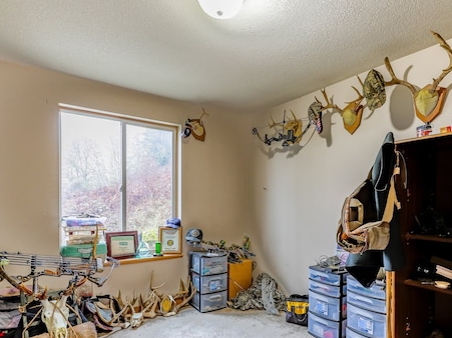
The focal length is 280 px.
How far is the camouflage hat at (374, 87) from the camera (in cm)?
259.8
